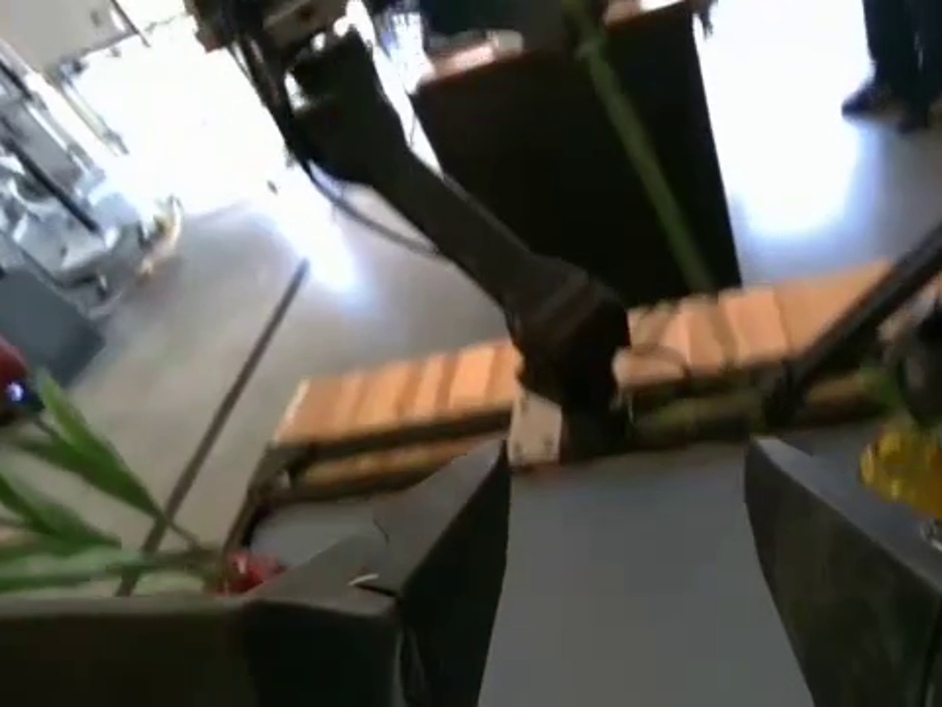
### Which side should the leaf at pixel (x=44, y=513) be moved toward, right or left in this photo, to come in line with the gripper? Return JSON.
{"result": "right"}

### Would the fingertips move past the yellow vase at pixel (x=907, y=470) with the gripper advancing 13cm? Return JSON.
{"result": false}

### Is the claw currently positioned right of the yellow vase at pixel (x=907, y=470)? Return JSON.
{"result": false}

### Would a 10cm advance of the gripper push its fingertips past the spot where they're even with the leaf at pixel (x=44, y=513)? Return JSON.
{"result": false}

